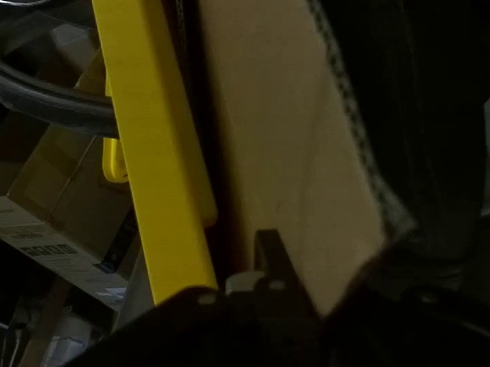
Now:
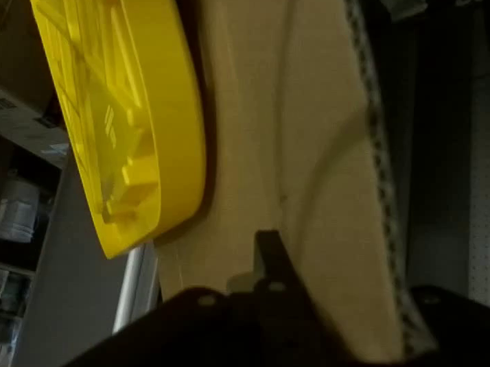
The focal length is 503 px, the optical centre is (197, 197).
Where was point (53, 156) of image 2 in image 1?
[108, 298]
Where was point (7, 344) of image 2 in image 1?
out of view
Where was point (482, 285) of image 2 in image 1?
out of view
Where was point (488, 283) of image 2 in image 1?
out of view
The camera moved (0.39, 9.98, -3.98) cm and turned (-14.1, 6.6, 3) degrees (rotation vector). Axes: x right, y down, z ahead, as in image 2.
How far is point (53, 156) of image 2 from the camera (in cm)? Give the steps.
Match in image 1: (108, 298)
Lens distortion: small
Without the rotation = (108, 298) rotated by (14.1, -6.6, -3) degrees = (51, 180)
Disparity in y = 180 − 156 = 24 px
Pixels from centre = 180 − 197 = -17 px
Depth = (focal length × move down − pixels from centre × move ahead) / disparity = (503 × 9.98 − (-17) × (-3.98)) / 24 = (5019.94 − 67.66) / 24 = 4952.28 / 24 = 206.3 cm
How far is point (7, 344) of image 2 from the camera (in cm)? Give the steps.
Match in image 1: out of view, so can't triangulate
Estimated depth ≈ 305.7 cm
